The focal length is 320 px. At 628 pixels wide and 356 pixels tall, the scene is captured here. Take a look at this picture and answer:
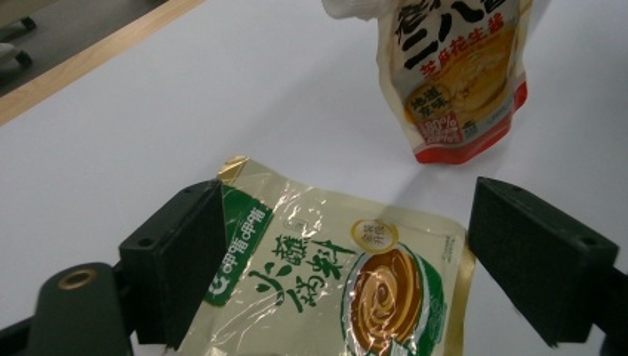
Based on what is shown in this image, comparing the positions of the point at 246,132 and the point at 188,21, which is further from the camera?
the point at 188,21

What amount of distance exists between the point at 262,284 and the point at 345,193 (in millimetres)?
84

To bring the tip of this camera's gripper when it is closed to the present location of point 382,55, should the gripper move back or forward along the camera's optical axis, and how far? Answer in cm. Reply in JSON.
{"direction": "forward", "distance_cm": 5.7}

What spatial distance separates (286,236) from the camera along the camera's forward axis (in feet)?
0.691

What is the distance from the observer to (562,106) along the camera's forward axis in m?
0.264

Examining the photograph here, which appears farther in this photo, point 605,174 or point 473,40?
point 605,174

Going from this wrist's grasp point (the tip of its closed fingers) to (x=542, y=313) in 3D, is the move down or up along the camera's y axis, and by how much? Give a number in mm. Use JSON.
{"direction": "down", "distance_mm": 22}

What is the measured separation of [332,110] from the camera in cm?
28.1

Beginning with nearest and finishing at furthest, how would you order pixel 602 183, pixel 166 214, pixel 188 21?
pixel 166 214
pixel 602 183
pixel 188 21

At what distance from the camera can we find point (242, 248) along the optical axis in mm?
206

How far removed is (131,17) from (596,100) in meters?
1.939

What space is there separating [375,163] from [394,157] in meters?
0.016

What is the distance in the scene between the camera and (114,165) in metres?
0.264

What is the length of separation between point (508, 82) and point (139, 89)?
0.317m

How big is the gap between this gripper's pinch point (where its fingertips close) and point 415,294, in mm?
94

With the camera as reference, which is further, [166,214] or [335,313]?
[335,313]

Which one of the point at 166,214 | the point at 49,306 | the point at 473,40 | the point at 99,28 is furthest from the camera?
the point at 99,28

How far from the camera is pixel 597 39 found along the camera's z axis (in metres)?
0.309

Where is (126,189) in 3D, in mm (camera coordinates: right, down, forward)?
(-146, 9, 250)

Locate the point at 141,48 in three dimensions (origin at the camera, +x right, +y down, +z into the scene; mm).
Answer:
(-196, -147, 361)

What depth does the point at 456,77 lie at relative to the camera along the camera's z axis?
17.6cm

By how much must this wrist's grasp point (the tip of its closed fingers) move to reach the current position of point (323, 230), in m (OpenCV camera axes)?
(-0.004, 0.026, 0.095)

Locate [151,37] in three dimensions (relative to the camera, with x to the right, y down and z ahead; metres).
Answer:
(-0.189, -0.163, 0.372)

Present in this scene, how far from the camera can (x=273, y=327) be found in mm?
176

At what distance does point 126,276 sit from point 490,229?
8.9 centimetres

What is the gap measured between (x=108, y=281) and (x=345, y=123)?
229 mm

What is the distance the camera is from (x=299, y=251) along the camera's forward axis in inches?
7.93
